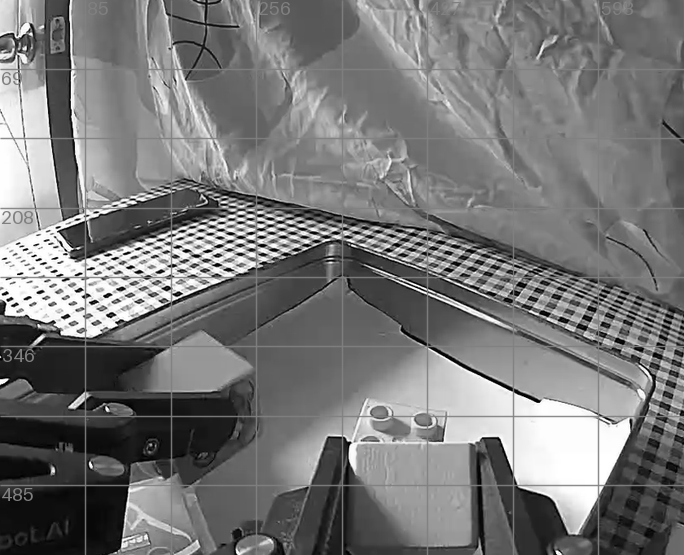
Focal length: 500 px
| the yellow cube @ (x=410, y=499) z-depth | 97mm |
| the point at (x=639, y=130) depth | 274mm |
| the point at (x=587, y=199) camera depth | 326mm |
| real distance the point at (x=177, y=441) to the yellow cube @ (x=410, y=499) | 67mm |
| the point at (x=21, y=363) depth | 127mm |
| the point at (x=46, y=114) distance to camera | 617mm |
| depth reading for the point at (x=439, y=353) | 273mm |
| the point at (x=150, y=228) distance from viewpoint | 443mm |
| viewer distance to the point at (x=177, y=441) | 127mm |
